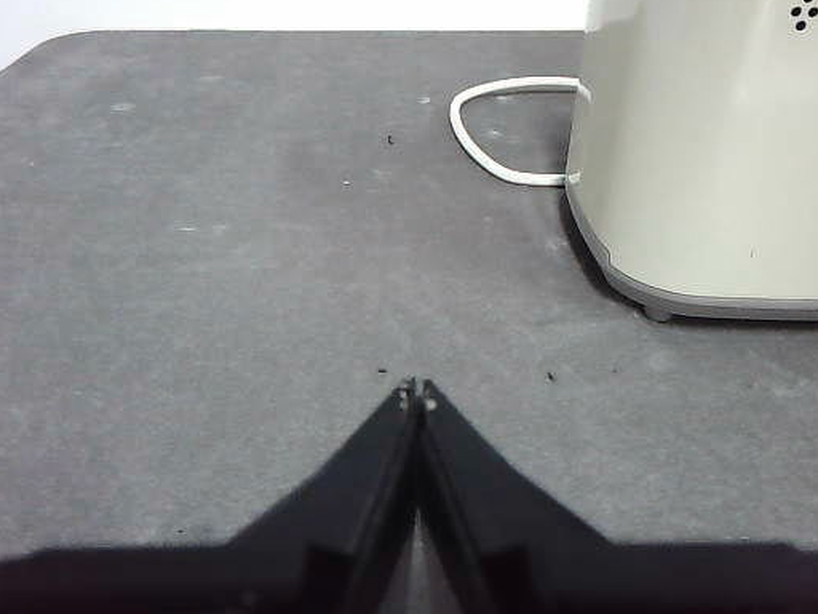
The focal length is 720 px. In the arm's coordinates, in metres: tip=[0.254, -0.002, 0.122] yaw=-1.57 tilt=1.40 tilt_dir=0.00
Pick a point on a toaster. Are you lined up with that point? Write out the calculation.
Toaster: at (756, 114)
Where the gripper would land if it went straight down: below the image
Error right in the image ~ 0.127 m
Error up in the image ~ 0.164 m
Image right, in the arm's axes = (cos(yaw), sin(yaw)) = (cos(-1.57), sin(-1.57)) = (0.001, -1.000)
Image up, in the arm's axes = (-sin(yaw), cos(yaw)) = (1.000, 0.001)
Move = error right * image right + error up * image up = 0.127 * (0.001, -1.000) + 0.164 * (1.000, 0.001) = (0.164, -0.127) m
Target = tip + move = (0.254, -0.002) + (0.164, -0.127) = (0.418, -0.129) m
Length of the move = sqrt(0.164**2 + (-0.127)**2) = 0.207 m
Lined up (within 0.02 m)? 0.207 >= 0.02, so no
